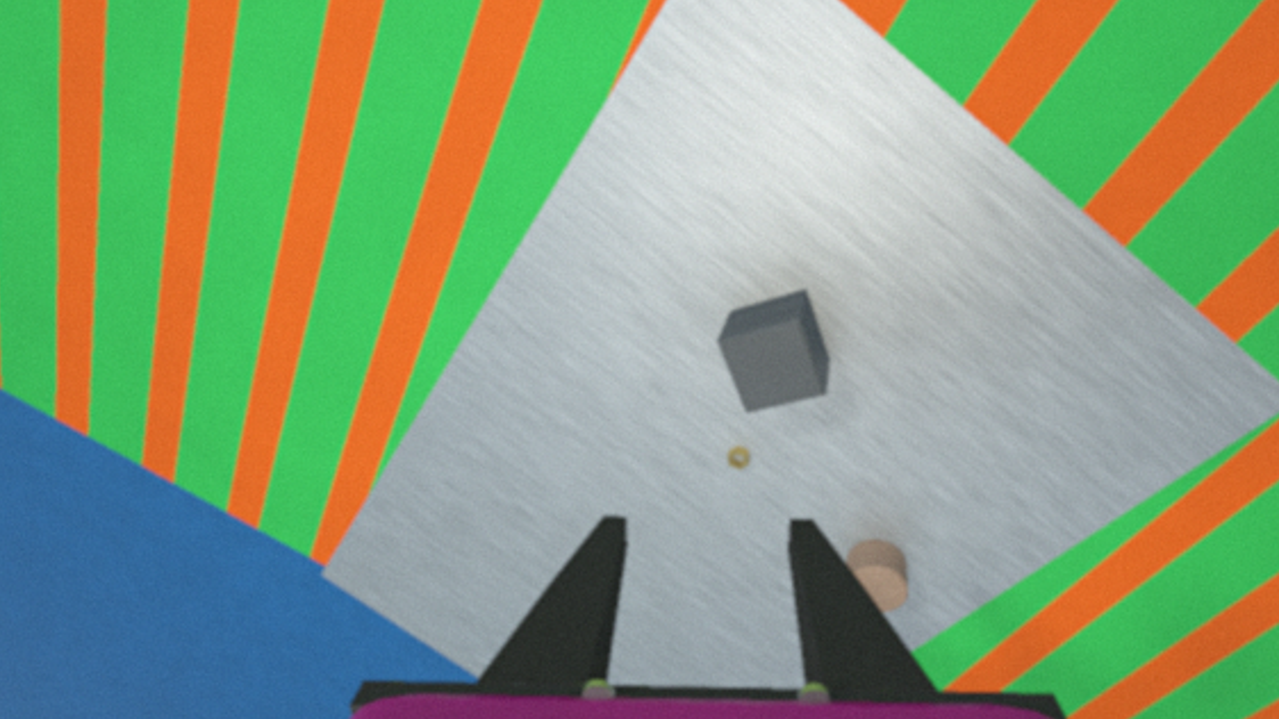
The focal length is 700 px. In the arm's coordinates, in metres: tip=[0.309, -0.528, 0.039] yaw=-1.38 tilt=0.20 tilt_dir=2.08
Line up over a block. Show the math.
Block: at (774, 351)
Spot straight below the gripper: (764, 345)
Offset right in the picture ≈ 0.005 m
Offset up in the picture ≈ -0.002 m
Picture right, in the arm's axes = (cos(yaw), sin(yaw)) = (cos(-1.38), sin(-1.38)) = (0.190, -0.982)
Picture up, in the arm's axes = (-sin(yaw), cos(yaw)) = (0.982, 0.190)
Move = offset right * picture right + offset up * picture up = 0.005 * (0.190, -0.982) + (-0.002) * (0.982, 0.190) = (-0.001, -0.005) m
New position = tip + move = (0.309, -0.528) + (-0.001, -0.005) = (0.308, -0.533) m
Distance to move = sqrt((-0.001)^2 + (-0.005)^2) = 0.005 m
Lined up to begin with (within 0.02 m)? 0.005 < 0.02, so yes
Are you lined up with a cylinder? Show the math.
Cylinder: at (881, 572)
Spot straight below the gripper: (764, 345)
Offset right in the picture ≈ 0.058 m
Offset up in the picture ≈ -0.116 m
Picture right, in the arm's axes = (cos(yaw), sin(yaw)) = (cos(-1.38), sin(-1.38)) = (0.190, -0.982)
Picture up, in the arm's axes = (-sin(yaw), cos(yaw)) = (0.982, 0.190)
Move = offset right * picture right + offset up * picture up = 0.058 * (0.190, -0.982) + (-0.116) * (0.982, 0.190) = (-0.103, -0.079) m
New position = tip + move = (0.309, -0.528) + (-0.103, -0.079) = (0.206, -0.607) m
Distance to move = sqrt((-0.103)^2 + (-0.079)^2) = 0.130 m
Lined up (within 0.02 m)? 0.130 >= 0.02, so no
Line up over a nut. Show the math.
Nut: at (738, 463)
Spot straight below the gripper: (764, 345)
Offset right in the picture ≈ -0.012 m
Offset up in the picture ≈ -0.078 m
Picture right, in the arm's axes = (cos(yaw), sin(yaw)) = (cos(-1.38), sin(-1.38)) = (0.190, -0.982)
Picture up, in the arm's axes = (-sin(yaw), cos(yaw)) = (0.982, 0.190)
Move = offset right * picture right + offset up * picture up = -0.012 * (0.190, -0.982) + (-0.078) * (0.982, 0.190) = (-0.079, -0.003) m
New position = tip + move = (0.309, -0.528) + (-0.079, -0.003) = (0.230, -0.531) m
Distance to move = sqrt((-0.079)^2 + (-0.003)^2) = 0.079 m
Lined up to begin with (within 0.02 m)? 0.079 >= 0.02, so no
